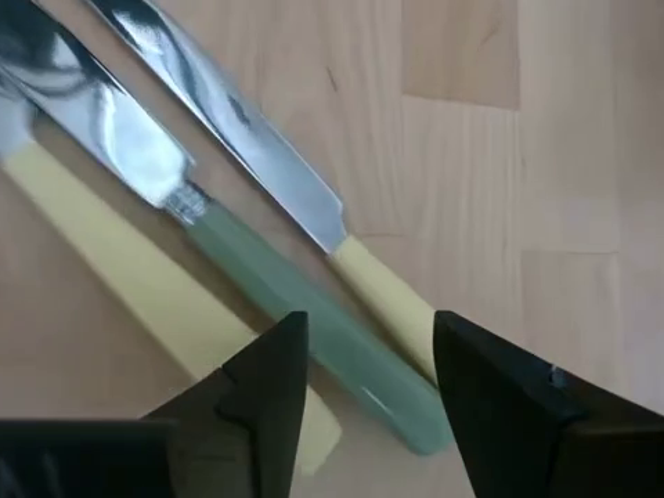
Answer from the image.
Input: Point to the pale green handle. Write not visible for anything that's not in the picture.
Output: (321, 323)
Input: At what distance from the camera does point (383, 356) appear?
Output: approx. 12.7 centimetres
